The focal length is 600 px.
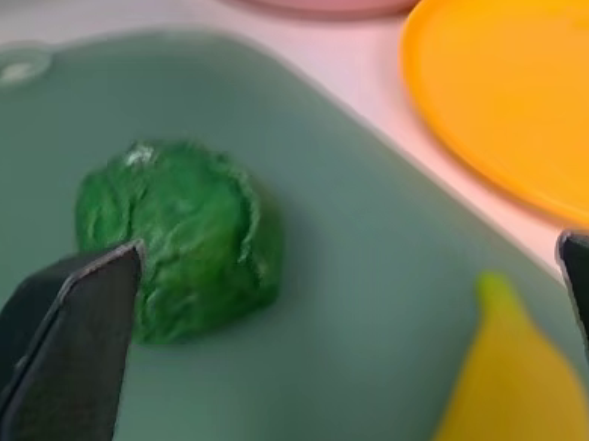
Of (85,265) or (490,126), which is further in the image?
(490,126)

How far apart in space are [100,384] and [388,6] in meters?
0.283

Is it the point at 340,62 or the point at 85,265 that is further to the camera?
the point at 340,62

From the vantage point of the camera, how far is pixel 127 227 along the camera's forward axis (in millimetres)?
161

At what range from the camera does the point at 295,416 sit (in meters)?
0.167

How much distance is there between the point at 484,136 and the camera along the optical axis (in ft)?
0.822

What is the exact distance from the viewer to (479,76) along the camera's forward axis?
11.00 inches

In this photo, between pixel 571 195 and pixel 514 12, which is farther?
pixel 514 12

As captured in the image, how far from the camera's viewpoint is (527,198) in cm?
22.3

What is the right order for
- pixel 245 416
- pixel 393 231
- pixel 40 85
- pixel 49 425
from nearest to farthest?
pixel 49 425 → pixel 245 416 → pixel 393 231 → pixel 40 85

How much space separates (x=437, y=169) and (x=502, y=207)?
3.0 cm

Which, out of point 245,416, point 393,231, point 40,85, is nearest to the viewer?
point 245,416

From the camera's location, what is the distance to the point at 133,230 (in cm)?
16.0

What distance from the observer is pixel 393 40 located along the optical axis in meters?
0.306

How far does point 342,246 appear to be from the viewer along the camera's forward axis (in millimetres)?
210

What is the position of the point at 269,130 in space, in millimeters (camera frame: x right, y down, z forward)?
(-11, -38, 254)

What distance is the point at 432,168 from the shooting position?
24.1 centimetres

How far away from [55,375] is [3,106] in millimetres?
232

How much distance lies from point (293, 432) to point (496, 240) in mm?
101

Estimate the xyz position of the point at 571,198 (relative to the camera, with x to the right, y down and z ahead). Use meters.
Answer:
(0.105, -0.008, 0.226)

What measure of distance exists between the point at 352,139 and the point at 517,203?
7.0cm

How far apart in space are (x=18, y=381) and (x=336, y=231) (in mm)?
161

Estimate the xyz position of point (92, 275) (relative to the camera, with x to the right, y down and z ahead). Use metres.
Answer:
(-0.027, 0.007, 0.079)
